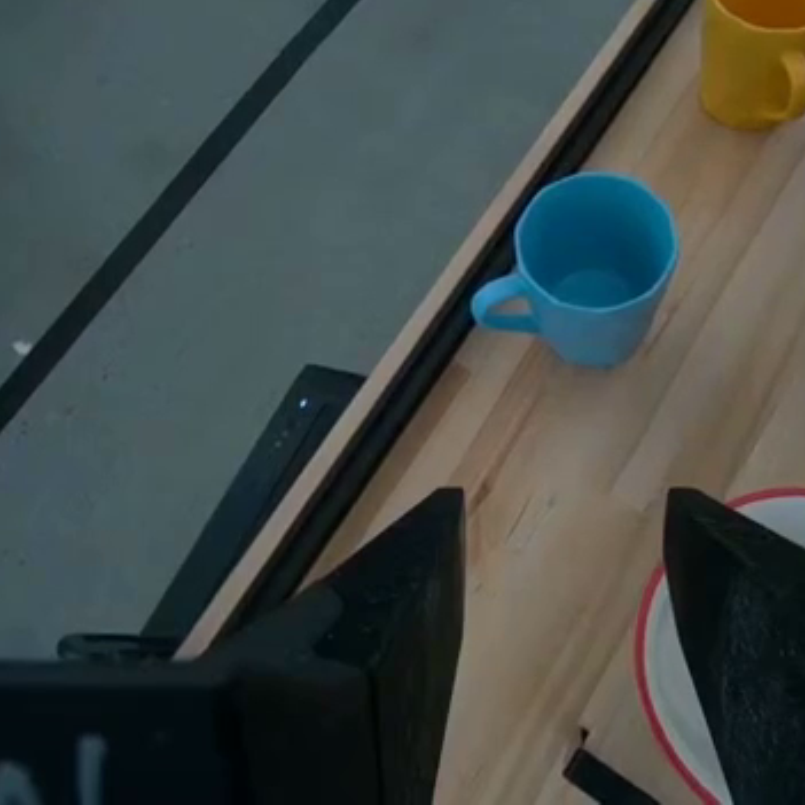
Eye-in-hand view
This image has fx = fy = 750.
<question>Width of the blue mug at 592,230 please. (in centimeters) A rough figure will do. Tell me briefly.</question>
<answer>9 cm wide.</answer>
<question>From the camera, how far is the blue mug at 592,230 (centimeters)? A rough figure will do. Tell me briefly.</question>
<answer>The blue mug at 592,230 sits about 45 cm away.</answer>
<question>Estimate depth: the yellow-dotted mug at 776,47. (in centimeters) A rough figure will do. Tell me briefly.</question>
<answer>Depth: 44 cm.</answer>
